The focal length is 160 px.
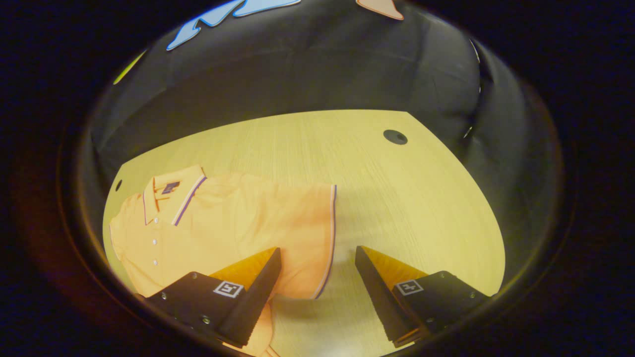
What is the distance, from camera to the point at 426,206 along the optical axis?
0.185 meters

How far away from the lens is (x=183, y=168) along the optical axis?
0.831ft

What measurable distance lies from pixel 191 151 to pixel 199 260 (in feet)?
0.988

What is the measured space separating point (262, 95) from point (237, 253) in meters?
0.388

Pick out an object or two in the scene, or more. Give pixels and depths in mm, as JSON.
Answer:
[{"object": "light wooden table", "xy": [376, 198], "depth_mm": 199}, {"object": "shirt", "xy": [223, 232], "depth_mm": 165}]

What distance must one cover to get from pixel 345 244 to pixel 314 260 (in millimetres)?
38

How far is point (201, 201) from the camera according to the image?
7.74 inches

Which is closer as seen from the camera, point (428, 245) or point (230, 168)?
point (428, 245)

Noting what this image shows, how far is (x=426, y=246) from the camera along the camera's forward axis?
14.6cm

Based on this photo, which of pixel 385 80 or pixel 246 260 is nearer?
pixel 246 260

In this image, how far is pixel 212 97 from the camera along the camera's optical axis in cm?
28.5

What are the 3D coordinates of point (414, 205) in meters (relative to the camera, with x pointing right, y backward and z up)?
(0.131, -0.188, -0.035)

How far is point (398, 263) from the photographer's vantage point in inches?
3.97

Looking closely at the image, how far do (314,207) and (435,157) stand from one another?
26.9 cm

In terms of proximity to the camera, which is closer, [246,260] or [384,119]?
[246,260]

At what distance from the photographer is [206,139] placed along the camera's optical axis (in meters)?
0.324

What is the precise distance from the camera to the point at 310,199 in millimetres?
202

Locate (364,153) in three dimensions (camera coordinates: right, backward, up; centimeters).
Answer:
(8.0, -26.5, 5.7)
